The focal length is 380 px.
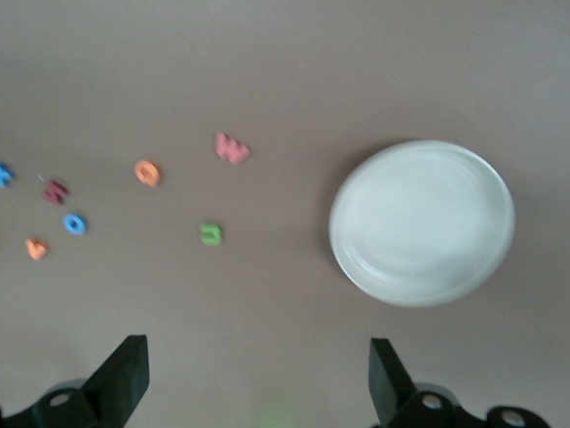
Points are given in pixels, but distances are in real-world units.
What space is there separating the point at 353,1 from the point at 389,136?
139 mm

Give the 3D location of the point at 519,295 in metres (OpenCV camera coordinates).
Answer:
(0.294, 0.102, 0.467)

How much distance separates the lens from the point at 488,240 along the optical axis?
1.405ft

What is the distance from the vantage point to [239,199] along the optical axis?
1.476 ft

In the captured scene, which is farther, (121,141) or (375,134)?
(121,141)

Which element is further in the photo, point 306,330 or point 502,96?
point 306,330

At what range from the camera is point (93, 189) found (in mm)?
460

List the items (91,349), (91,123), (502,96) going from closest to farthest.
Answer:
(502,96), (91,123), (91,349)

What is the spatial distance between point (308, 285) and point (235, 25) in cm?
31.4

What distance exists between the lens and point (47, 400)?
10.6 cm

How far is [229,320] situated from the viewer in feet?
1.707

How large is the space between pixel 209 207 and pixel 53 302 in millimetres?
282

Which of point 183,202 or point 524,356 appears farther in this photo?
point 524,356

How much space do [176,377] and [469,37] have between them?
0.581 meters

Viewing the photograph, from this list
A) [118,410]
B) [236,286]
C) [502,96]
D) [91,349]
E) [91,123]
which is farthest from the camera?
[91,349]

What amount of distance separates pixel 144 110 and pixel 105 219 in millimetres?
152

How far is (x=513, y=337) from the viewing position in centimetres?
49.1

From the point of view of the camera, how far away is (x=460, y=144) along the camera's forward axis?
0.403 meters

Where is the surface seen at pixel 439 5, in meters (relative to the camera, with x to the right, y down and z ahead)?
(0.148, -0.200, 0.355)

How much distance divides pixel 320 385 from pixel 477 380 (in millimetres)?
221

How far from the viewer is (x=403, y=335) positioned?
50.6 centimetres

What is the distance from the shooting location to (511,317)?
480 millimetres

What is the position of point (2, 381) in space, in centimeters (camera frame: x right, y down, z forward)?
(-45.0, 26.7, 60.1)
